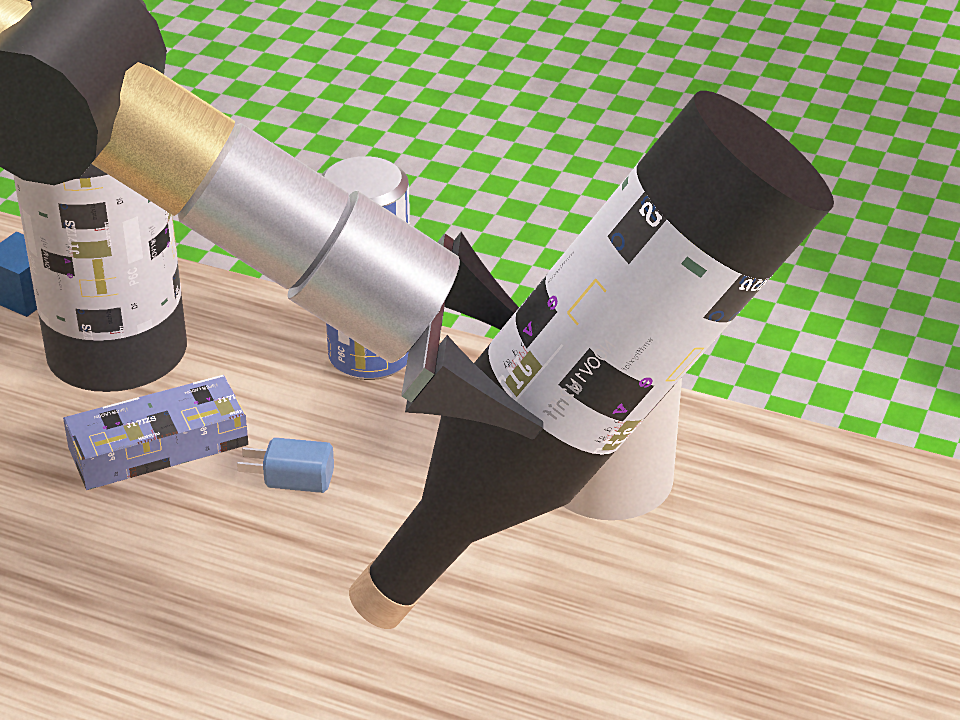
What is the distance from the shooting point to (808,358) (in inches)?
99.74

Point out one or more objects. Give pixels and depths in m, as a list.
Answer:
- bottle (608, 334): 0.829 m
- plug (292, 464): 1.097 m

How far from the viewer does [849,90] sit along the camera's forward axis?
3.069 meters

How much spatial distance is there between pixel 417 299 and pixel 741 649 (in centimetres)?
30.0

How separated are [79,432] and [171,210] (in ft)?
1.036

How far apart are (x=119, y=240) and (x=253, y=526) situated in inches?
7.25

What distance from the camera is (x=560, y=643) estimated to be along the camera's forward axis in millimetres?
1018

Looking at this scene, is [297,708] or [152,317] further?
[152,317]

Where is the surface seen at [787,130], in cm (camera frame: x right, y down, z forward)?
(47.4, -35.4, 297.5)

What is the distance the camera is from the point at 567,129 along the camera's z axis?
2977mm

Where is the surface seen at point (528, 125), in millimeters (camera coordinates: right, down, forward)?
(75, -363, 2986)

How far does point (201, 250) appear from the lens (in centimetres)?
272.5

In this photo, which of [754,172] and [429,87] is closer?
[754,172]

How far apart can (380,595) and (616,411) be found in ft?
0.534

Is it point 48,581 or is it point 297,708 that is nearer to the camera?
point 297,708

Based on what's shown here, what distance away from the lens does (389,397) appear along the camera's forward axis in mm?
1177

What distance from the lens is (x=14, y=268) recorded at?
4.014 ft

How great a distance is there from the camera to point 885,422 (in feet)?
7.979
